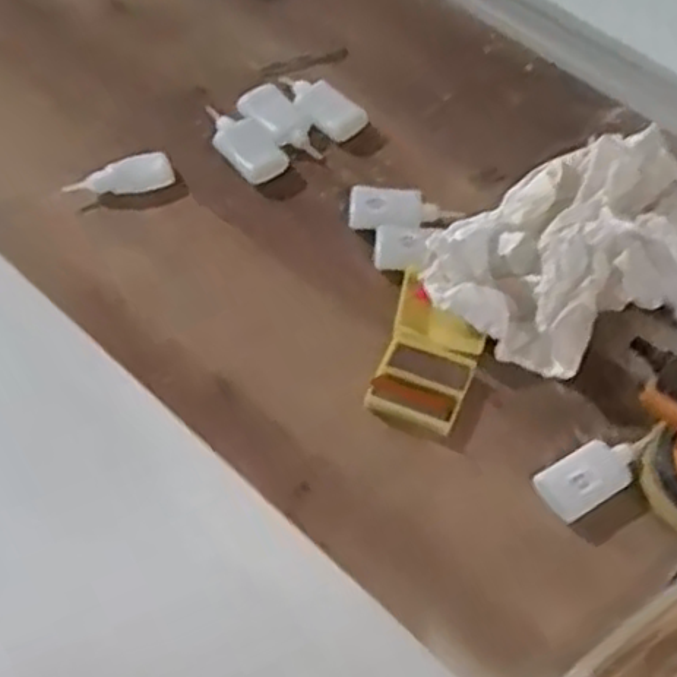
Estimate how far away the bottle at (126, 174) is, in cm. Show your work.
Endpoints: (61, 189), (173, 169)
Physical size ≈ 10.3 cm
Size in the image = √((173 - 61)² + (189 - 169)²) = 114 px
Focal length ≈ 890 px
Distance from the camera = focal length × physical size / size in the image = 890 × 10.3 / 114 = 80.4 cm
